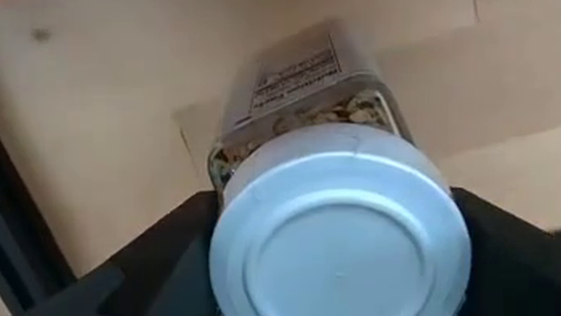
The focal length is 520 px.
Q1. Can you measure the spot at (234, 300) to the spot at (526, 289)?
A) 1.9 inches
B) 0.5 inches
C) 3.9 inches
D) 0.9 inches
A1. A)

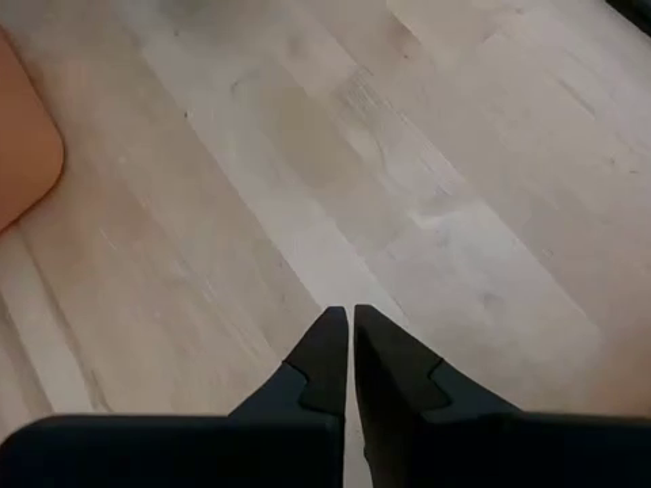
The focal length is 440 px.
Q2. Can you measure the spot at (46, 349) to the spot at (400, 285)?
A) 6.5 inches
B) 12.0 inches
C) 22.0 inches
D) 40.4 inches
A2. B)

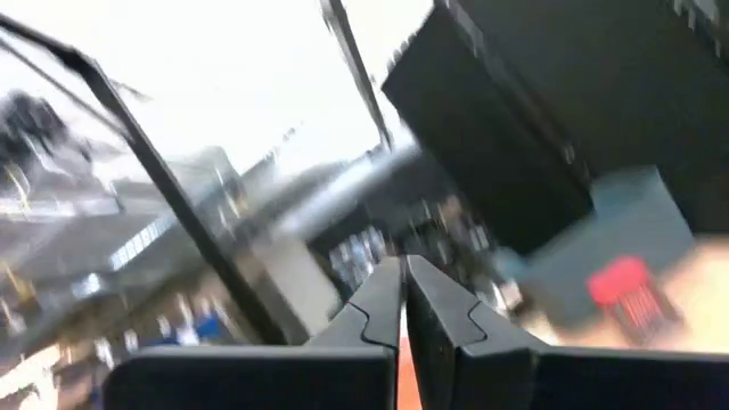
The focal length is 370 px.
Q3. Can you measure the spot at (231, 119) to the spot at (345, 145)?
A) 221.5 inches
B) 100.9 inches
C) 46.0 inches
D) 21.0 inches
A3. C)

